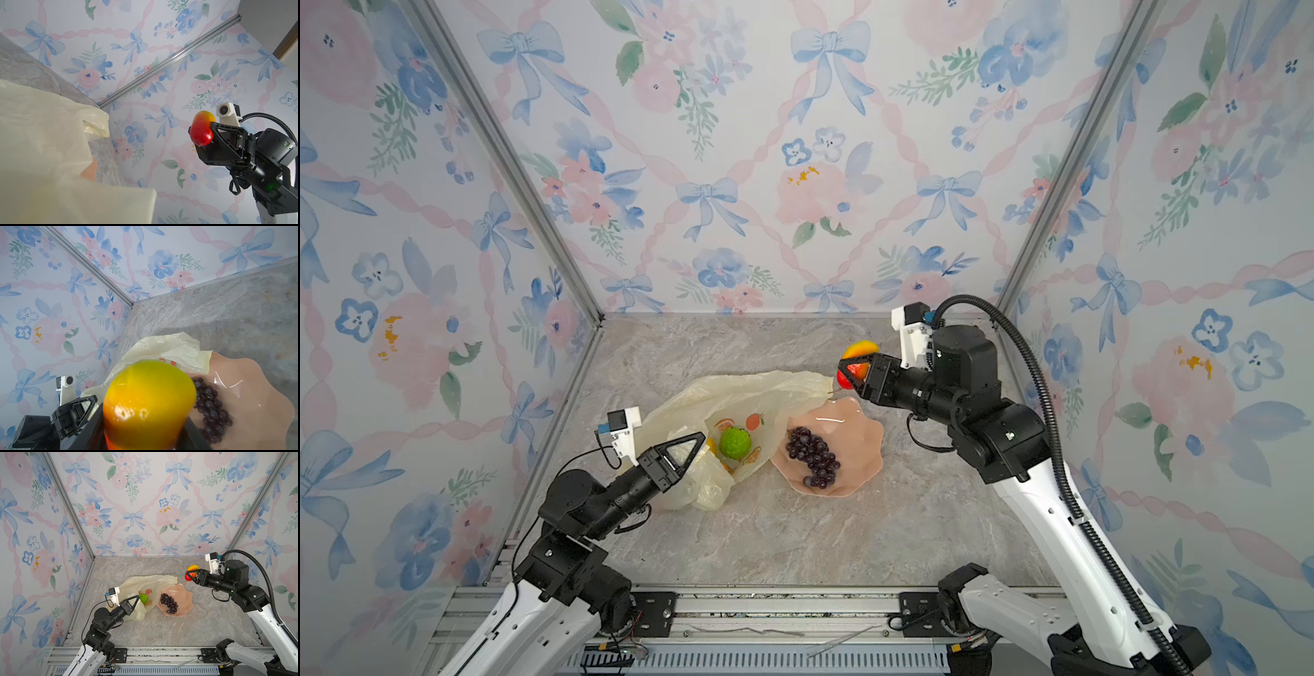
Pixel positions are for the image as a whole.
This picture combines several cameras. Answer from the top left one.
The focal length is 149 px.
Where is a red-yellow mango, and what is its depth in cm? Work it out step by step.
Location: (201, 128)
Edge pixels: (196, 144), (210, 112)
Apparent span = √((210 − 196)² + (144 − 112)²) = 35 px
True span ≈ 7.0 cm
Depth = focal length × true span / apparent span = 149 × 7.0 / 35 = 29.8 cm
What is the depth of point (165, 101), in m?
0.894
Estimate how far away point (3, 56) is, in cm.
42.9
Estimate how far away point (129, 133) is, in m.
0.925
